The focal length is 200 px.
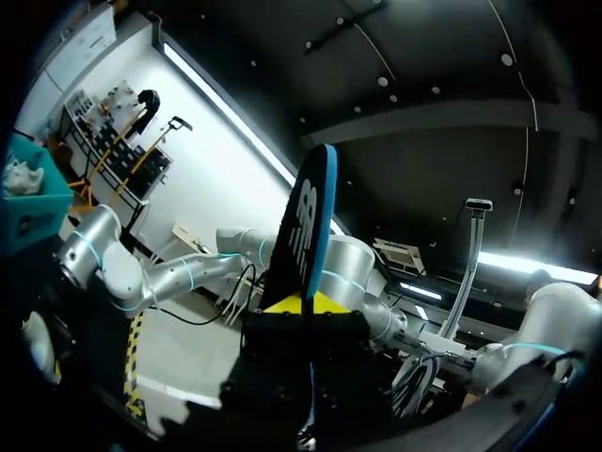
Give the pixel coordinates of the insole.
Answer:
(306, 232)

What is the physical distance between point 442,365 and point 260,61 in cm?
356.9

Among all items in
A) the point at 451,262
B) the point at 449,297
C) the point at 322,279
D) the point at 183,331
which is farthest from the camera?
the point at 449,297

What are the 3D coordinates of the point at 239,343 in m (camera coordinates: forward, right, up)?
(2.153, -0.862, -1.589)

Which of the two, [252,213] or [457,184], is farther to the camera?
[252,213]

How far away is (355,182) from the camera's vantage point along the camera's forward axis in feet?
11.485

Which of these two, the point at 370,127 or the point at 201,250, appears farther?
the point at 201,250

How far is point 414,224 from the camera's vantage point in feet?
10.994

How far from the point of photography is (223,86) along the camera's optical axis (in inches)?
88.05

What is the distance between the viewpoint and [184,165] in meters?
2.432

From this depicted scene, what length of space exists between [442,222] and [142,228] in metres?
4.787

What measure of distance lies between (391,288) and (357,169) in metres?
3.564

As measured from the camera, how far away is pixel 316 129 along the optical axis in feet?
8.826

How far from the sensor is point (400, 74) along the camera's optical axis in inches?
58.59

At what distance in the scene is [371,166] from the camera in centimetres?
296.7

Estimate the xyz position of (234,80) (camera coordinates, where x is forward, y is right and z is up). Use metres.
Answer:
(2.315, -1.070, 2.155)

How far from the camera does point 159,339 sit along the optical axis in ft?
3.792

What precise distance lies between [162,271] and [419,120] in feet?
7.366
